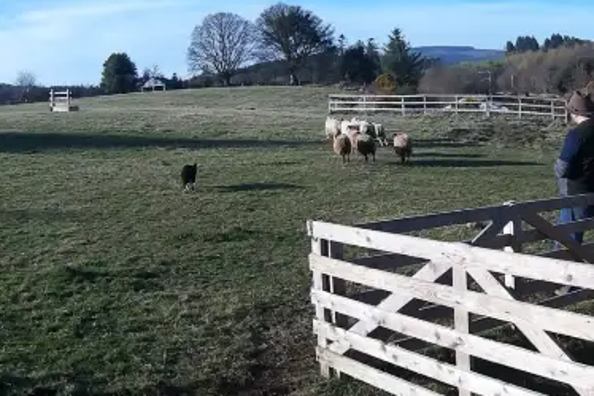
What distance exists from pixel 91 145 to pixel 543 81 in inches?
1277

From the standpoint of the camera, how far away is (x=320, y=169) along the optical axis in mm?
22148

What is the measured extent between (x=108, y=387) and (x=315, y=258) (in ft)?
6.00

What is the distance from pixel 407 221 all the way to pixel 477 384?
6.50 feet

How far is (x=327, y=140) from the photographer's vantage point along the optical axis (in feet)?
100

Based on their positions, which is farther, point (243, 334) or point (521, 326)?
point (243, 334)

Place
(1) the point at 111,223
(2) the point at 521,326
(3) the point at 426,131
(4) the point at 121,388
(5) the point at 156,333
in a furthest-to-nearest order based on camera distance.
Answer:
(3) the point at 426,131, (1) the point at 111,223, (5) the point at 156,333, (4) the point at 121,388, (2) the point at 521,326

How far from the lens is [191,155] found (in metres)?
26.5

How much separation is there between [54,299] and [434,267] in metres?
4.98

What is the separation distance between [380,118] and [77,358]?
32058 mm

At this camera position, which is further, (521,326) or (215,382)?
(215,382)

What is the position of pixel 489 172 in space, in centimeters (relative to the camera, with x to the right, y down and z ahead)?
(451, -59, 2163)

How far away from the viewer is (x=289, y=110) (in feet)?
164

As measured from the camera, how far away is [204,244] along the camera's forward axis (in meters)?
12.9

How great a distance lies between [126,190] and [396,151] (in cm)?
840

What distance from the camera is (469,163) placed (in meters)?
24.3

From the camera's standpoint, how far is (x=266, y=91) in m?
65.8

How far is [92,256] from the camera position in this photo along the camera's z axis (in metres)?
12.1

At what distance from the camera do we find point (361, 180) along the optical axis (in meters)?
19.9

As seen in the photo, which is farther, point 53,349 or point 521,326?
point 53,349

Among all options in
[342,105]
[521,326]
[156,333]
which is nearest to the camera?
[521,326]

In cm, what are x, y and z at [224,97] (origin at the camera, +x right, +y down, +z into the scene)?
(-469, -667, 6307)

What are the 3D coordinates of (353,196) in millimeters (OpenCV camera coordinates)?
(1047, -34, 17246)
